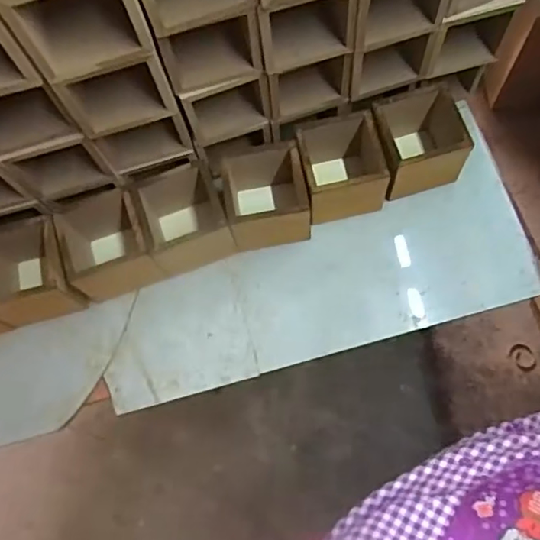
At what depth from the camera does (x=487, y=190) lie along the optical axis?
0.698 metres

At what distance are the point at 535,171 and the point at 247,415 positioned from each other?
2.746 feet

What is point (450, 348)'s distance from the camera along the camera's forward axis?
1.135 m

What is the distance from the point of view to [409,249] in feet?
2.241

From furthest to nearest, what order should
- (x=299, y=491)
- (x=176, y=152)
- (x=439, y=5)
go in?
(x=299, y=491) → (x=176, y=152) → (x=439, y=5)

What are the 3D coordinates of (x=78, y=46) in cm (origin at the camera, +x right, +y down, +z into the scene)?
(-15.6, -18.2, 45.1)

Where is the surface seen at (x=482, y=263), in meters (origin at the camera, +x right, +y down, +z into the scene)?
(0.261, -0.008, 0.677)

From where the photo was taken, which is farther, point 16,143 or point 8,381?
point 8,381

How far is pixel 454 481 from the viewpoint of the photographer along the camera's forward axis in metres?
0.466

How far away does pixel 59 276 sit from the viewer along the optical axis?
23.91 inches

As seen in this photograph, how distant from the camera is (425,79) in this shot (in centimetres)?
64.4

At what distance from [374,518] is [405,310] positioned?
0.890 feet

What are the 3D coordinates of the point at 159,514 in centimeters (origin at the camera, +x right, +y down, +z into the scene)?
(-21.2, 46.8, 107.8)

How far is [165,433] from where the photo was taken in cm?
110.4

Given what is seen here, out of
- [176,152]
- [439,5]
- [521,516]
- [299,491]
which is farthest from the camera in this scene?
[299,491]

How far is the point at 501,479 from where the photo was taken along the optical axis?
0.449 meters

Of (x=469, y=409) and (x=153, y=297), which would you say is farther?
(x=469, y=409)

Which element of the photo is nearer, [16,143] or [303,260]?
[16,143]

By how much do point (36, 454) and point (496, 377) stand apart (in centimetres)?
91.5

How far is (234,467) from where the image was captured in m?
1.095

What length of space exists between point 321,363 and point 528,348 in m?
0.426

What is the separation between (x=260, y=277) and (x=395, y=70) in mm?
288

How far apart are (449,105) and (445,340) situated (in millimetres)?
626
